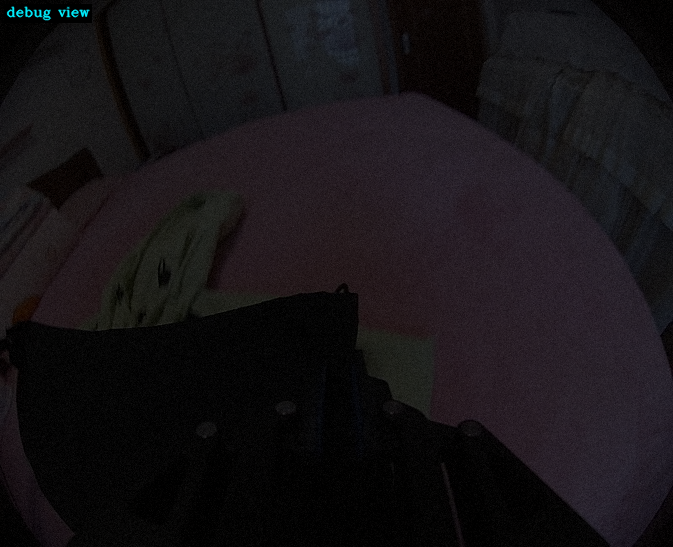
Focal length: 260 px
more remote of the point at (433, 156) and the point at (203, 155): point at (203, 155)
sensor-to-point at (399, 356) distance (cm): 17.0
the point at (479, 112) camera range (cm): 115.2
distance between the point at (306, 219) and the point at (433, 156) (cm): 26.1
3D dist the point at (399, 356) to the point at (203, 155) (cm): 98.9
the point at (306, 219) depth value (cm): 32.4
